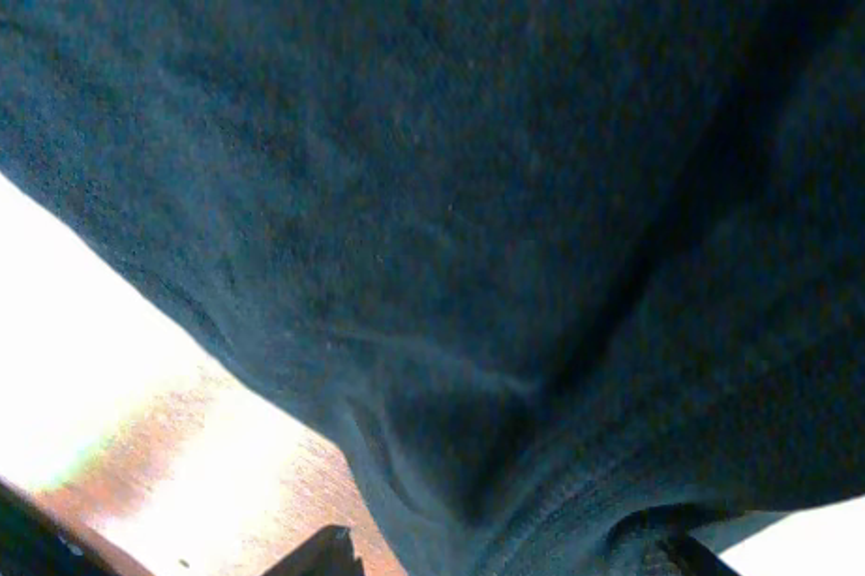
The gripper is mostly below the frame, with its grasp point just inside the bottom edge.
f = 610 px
Please report the up or down distance, in the wrist camera image, between the gripper's pointing line and the dark fabric at pixel (x=644, y=256). up 4.8 cm
In the left-right direction, how far is the dark fabric at pixel (x=644, y=256) from the fingers? right 1.9 cm
What distance separates the dark fabric at pixel (x=644, y=256) from the camera? 7.7 cm
